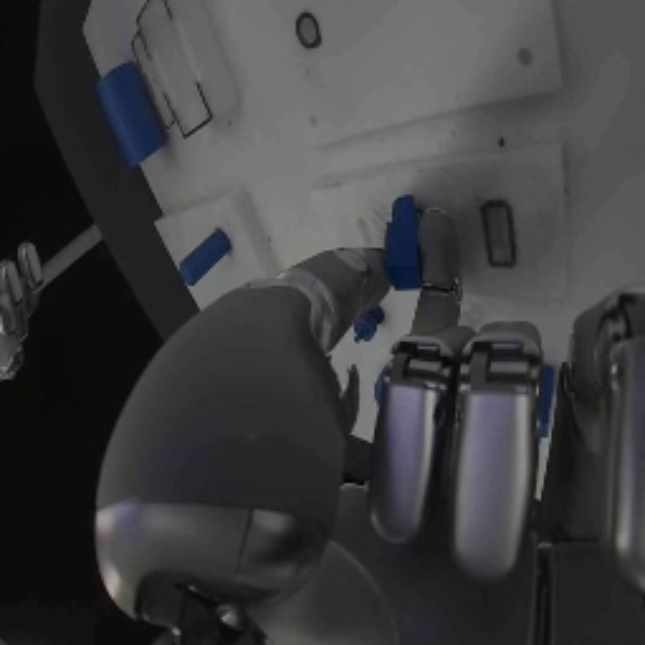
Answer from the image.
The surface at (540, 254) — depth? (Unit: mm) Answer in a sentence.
Relative to the camera, the surface at (540, 254) sits at a depth of 109 mm.
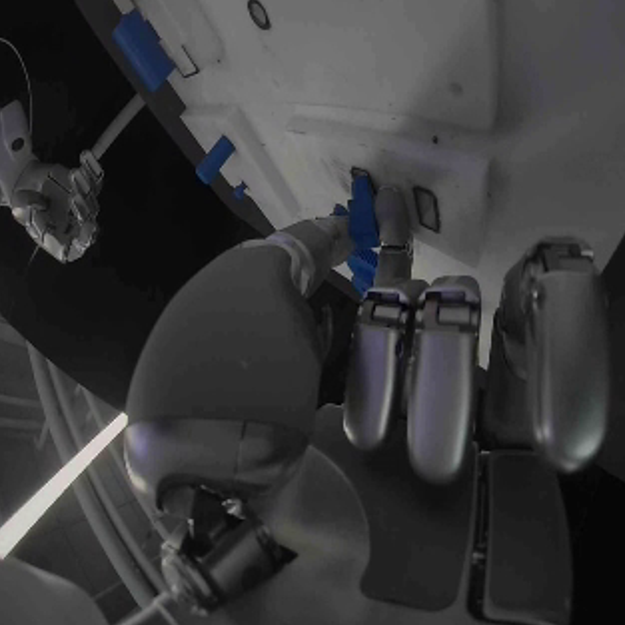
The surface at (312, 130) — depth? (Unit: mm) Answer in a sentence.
Relative to the camera, the surface at (312, 130) sits at a depth of 127 mm.
